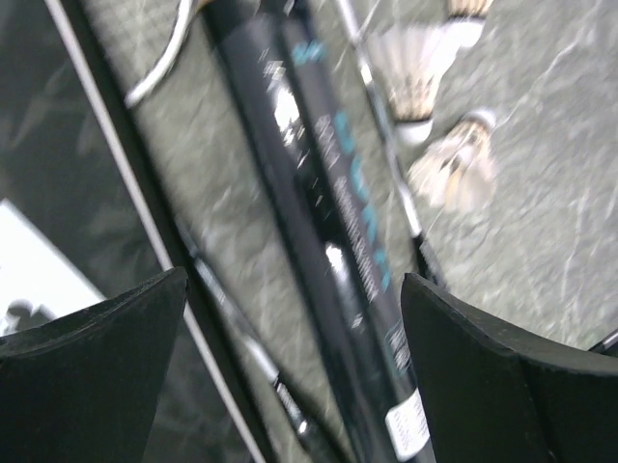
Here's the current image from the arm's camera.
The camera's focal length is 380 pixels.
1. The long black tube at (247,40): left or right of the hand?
left
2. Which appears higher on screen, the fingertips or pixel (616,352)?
the fingertips
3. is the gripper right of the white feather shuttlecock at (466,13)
no
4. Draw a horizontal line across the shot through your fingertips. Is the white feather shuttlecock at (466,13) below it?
no
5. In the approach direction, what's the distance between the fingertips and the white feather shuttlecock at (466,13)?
~0.224 m
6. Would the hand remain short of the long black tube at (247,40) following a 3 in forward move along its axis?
yes
